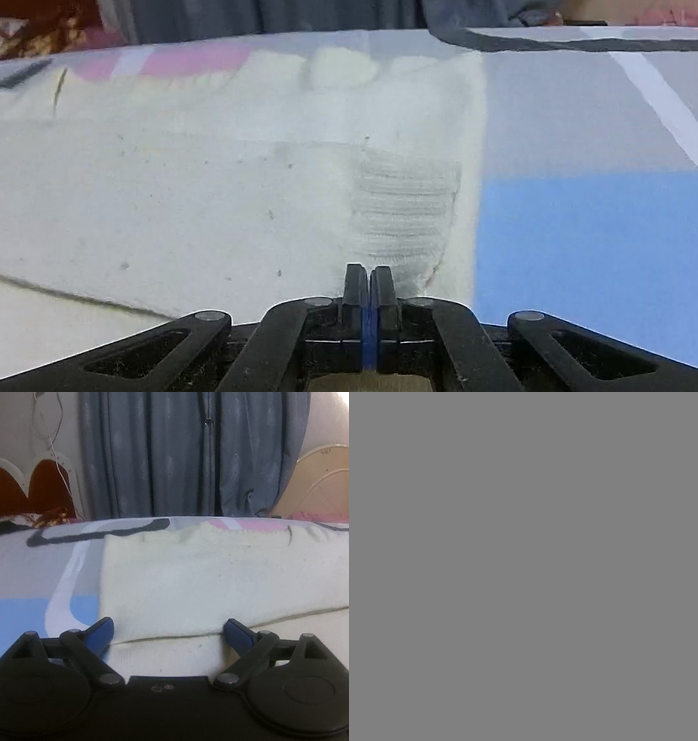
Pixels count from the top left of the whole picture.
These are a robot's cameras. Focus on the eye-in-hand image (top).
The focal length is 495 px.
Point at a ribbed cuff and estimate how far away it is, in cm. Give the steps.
Location: (404, 227)
Edges: (351, 213), (451, 230)
Span in pixels = √((451 − 351)² + (230 − 213)²) = 101 px
True span ≈ 3.6 cm
Distance = focal length × true span ÷ span in pixels = 495 × 3.6 ÷ 101 = 17.6 cm
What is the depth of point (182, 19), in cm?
114.0
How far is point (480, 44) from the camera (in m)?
0.29
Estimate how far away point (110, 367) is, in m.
0.07
